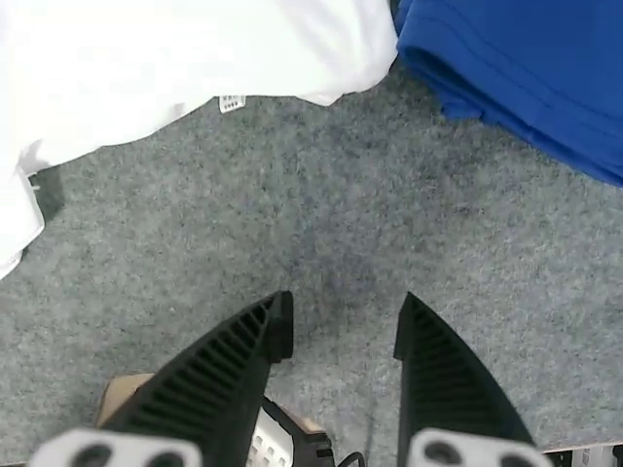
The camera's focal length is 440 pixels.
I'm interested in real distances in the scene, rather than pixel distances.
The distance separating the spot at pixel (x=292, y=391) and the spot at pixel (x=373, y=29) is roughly 20.3 cm.
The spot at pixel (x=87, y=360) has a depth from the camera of 25.7 cm.
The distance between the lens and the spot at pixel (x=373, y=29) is 19.4 cm.
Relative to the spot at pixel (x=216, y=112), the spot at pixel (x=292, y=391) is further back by 5.7 cm.
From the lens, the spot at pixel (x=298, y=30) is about 19.6 cm away.
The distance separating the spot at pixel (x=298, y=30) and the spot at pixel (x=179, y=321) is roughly 16.5 cm.
